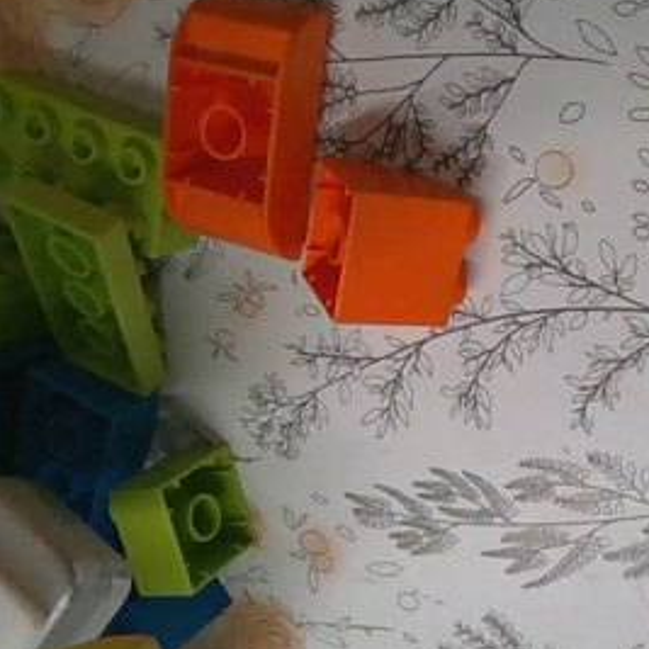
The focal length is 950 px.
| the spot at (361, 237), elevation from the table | 30 millimetres. |
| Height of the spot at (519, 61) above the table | 0 millimetres. |
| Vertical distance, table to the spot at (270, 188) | 22 millimetres. |
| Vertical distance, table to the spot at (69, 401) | 18 millimetres. |
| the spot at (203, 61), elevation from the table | 23 millimetres. |
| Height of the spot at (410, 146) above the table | 0 millimetres. |
